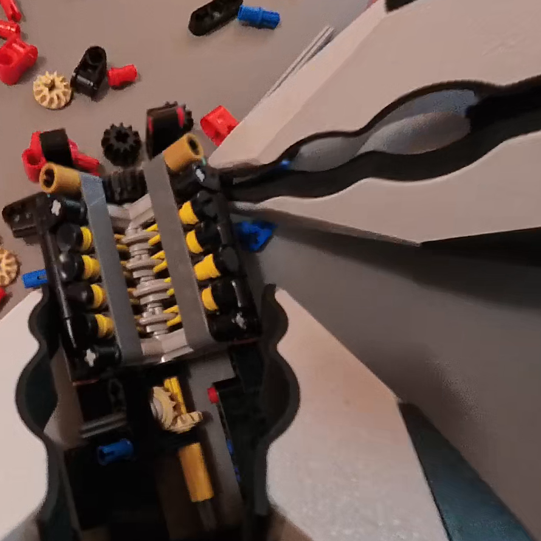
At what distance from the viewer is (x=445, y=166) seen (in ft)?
0.475

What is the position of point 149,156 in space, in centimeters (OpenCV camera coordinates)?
(-4.0, -3.5, 15.7)

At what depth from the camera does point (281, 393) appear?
0.099 meters

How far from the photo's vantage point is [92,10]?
0.599ft

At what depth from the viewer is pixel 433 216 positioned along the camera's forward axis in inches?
5.82

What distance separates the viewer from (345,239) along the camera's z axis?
0.616 feet

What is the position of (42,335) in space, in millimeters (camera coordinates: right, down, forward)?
(-53, 15, 104)

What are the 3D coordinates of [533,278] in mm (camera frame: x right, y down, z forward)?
(92, 6, 210)

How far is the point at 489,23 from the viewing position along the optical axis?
125 mm

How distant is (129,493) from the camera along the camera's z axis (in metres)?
0.125

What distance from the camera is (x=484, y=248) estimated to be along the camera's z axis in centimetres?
15.0

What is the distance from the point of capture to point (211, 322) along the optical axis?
0.126m
